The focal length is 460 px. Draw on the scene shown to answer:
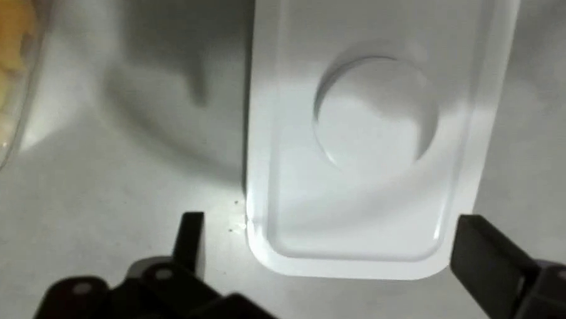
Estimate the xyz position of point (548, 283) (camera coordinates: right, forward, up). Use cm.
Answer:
(6.4, 11.5, -3.0)

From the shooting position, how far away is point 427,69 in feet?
0.741

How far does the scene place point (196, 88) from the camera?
22.5cm

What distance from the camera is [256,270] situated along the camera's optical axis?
10.04 inches

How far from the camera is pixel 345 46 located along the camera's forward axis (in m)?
0.220

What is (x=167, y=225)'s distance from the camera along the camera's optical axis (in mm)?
243

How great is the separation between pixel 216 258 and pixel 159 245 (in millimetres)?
32

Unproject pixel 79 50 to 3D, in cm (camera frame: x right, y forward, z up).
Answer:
(-9.8, 21.8, 5.3)

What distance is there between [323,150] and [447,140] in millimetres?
63

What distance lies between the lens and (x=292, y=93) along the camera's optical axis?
22.6 cm

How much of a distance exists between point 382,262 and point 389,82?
0.325ft

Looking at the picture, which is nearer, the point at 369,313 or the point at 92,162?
the point at 92,162

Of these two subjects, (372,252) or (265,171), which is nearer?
(265,171)

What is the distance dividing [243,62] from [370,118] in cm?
6.9

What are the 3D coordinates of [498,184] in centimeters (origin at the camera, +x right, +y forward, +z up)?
(11.2, 24.8, -1.3)

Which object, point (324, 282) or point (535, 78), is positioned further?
point (324, 282)

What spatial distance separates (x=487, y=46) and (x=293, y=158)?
105 mm

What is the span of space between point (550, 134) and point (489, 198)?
42 millimetres

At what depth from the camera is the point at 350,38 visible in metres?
0.219

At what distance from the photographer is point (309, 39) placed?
21.8 cm

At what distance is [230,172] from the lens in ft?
0.778
